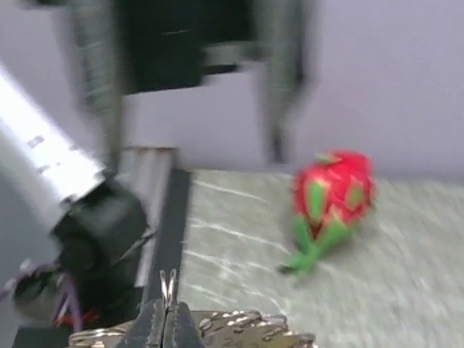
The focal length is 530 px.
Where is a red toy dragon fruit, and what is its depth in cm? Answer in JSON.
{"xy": [336, 188], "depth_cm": 61.2}
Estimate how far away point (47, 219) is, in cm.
50.2
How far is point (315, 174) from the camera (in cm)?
62.6
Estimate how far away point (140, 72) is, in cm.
23.8
